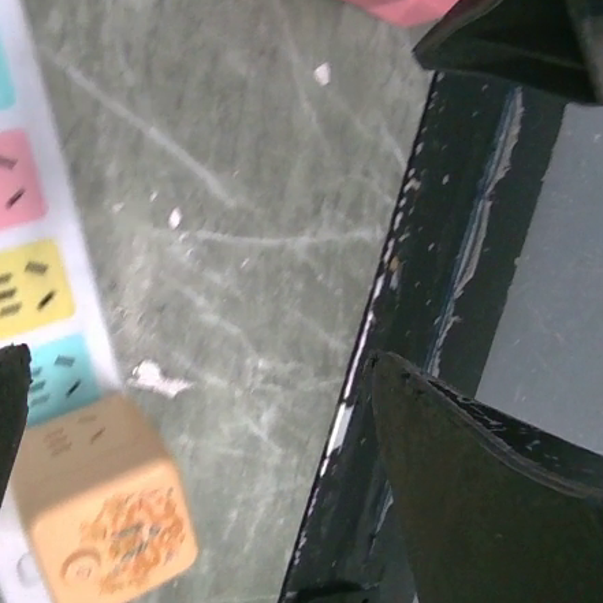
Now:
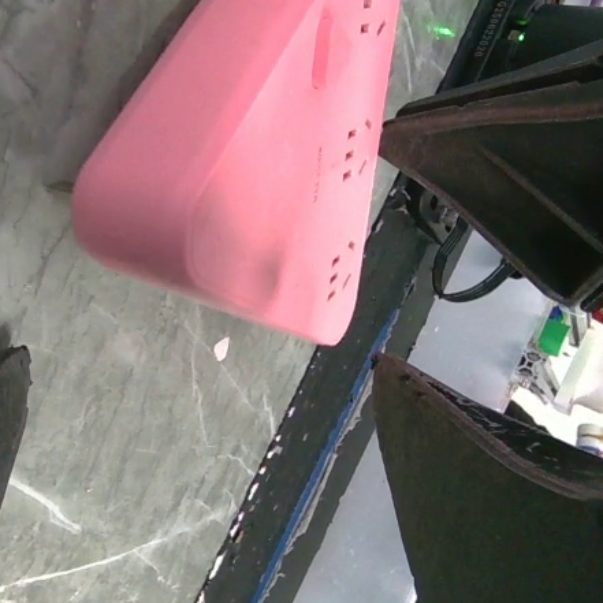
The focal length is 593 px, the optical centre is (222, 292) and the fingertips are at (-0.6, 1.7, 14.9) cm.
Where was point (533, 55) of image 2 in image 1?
out of view
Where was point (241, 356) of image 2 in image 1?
[345, 83]
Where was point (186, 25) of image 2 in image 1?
out of view
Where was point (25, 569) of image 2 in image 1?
[200, 224]
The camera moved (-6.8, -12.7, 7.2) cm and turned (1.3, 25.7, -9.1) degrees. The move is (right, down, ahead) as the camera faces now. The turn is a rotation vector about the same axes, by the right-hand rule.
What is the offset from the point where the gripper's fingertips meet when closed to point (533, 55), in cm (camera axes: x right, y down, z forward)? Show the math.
In image 1: out of view, so can't triangulate
Depth: about 29.1 cm
Right of the camera: about 15.5 cm
Down from the camera: about -11.8 cm
From the fingertips = (right, down, depth) - fingertips = (15.5, -11.8, 29.1) - (-0.6, 1.7, 14.9) = (16.1, -13.5, 14.2) cm
Would the fingertips close on that exact spot? no
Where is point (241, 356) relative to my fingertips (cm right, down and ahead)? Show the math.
In image 1: (345, 83)
Lens distortion: small
Without the rotation = (345, 83) rotated by (-1.3, -25.7, 9.1) degrees = (106, 99)
Disparity in y = 99 - 356 = -257 px
Pixels from centre = 99 - 292 = -193 px
Depth = (focal length * move down - pixels from centre * move ahead) / disparity = (593 * (-12.7) - (-193) * 7.2) / (-257) = (-7531.1 - (-1389.6)) / (-257) = -6141.5 / (-257) = 23.9 cm
Right of the camera = (x - centre x) * depth / focal length = (241 - 222) * 23.9 / 593 = 0.8 cm
Down from the camera = (y - centre y) * depth / focal length = (356 - 292) * 23.9 / 593 = 2.6 cm
From the fingertips = (right, down, depth) - fingertips = (0.8, 2.6, 23.9) - (-0.6, 1.7, 14.9) = (1.4, 0.9, 9.0) cm
Would the fingertips close on that exact spot? no
